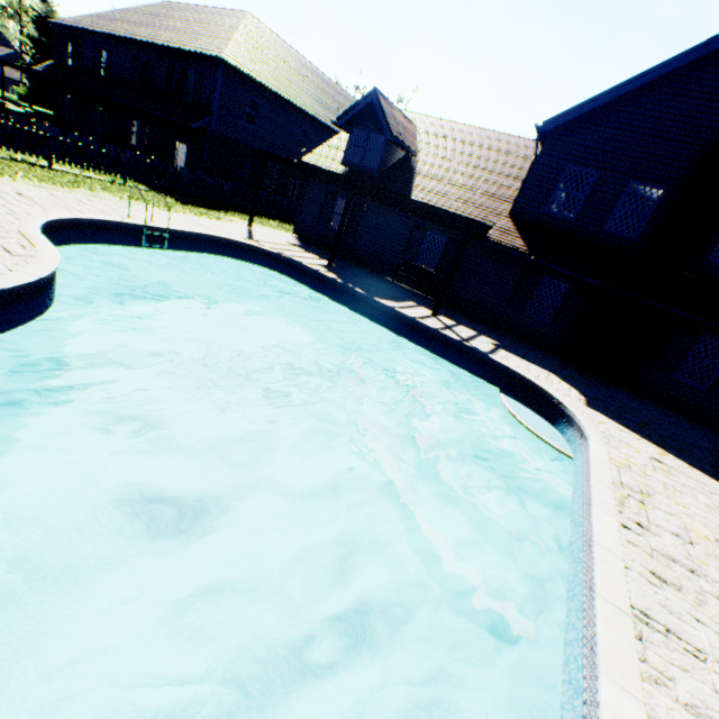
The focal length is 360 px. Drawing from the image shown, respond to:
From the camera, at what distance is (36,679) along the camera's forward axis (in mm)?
3510

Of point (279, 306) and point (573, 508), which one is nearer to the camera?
point (573, 508)

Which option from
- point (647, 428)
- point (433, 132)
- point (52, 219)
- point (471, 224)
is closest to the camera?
point (52, 219)

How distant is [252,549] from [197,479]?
5.42ft

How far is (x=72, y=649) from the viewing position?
378cm

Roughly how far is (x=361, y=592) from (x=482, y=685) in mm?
1926

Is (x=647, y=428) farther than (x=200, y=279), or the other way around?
(x=200, y=279)

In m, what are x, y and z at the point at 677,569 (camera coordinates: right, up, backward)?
(3.79, -2.50, -4.28)

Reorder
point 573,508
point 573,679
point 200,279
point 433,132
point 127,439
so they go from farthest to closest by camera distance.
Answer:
point 433,132 → point 200,279 → point 127,439 → point 573,508 → point 573,679

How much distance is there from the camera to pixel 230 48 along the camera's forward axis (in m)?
20.4

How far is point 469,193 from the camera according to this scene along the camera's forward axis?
15.1 meters

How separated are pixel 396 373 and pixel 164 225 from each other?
8.50m

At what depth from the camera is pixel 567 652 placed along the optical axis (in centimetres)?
348

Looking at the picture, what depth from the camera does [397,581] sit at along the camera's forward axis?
5.76 metres

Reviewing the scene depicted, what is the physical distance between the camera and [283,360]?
11.3 m

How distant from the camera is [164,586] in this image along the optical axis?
15.1 feet

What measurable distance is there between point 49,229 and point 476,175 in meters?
15.2

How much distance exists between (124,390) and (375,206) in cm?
1295

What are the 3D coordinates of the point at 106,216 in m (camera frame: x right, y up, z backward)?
(-6.94, 3.92, -9.84)

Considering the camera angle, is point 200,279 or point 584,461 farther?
point 200,279

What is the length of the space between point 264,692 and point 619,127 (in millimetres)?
16449

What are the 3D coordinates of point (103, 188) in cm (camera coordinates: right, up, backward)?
(-954, 639, -1341)

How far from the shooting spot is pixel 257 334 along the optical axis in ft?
40.8
